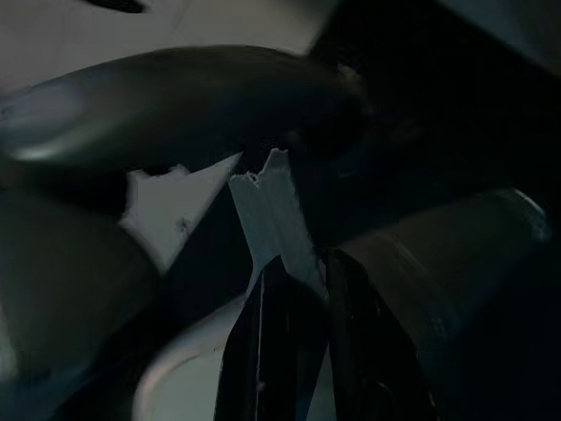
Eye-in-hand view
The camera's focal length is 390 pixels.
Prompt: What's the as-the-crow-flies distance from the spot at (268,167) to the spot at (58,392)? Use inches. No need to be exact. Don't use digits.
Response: Six inches.

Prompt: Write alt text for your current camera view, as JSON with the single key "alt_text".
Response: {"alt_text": "A dim, blurry wrist-camera view of dark gripper fingers at a pale strip with a ragged end, among smooth rounded objects."}

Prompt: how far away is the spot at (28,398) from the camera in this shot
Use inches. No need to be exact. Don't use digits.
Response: Six inches.

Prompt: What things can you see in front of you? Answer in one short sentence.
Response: I can see a torn greyish strip by my dark gripper fingers, several smooth rounded objects, and some pale surface behind them.

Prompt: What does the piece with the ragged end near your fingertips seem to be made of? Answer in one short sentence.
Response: It seems to be made of cardboard or thick paper.

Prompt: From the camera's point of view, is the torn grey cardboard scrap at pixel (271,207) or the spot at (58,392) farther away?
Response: The spot at (58,392).

